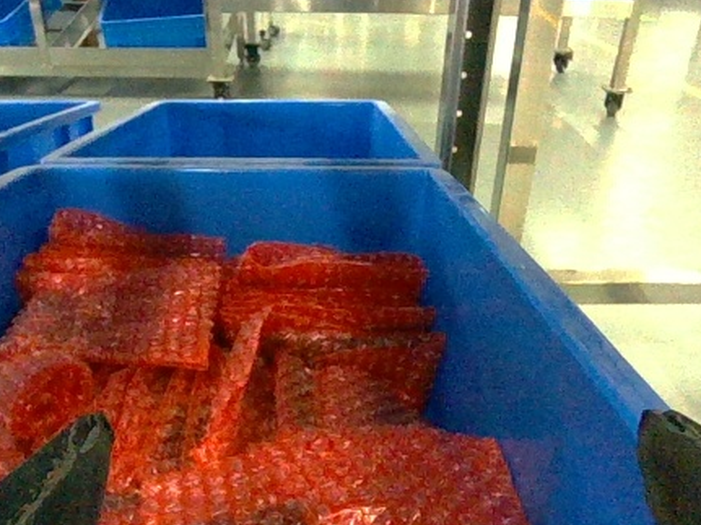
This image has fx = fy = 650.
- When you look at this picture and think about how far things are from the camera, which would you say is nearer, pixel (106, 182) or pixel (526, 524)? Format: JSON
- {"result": "pixel (526, 524)"}
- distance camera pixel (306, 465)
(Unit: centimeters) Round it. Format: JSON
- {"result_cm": 28}
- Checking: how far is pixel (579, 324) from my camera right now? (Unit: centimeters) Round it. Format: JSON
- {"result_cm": 27}
